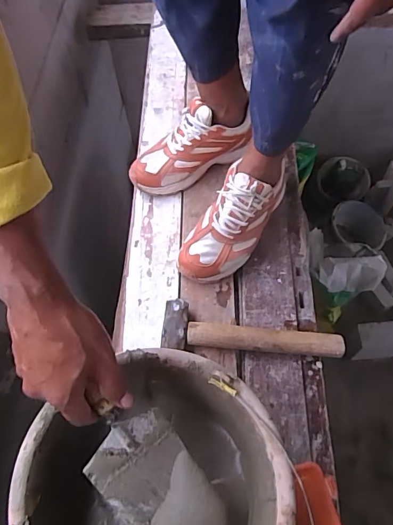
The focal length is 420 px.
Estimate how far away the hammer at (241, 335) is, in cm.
66.9
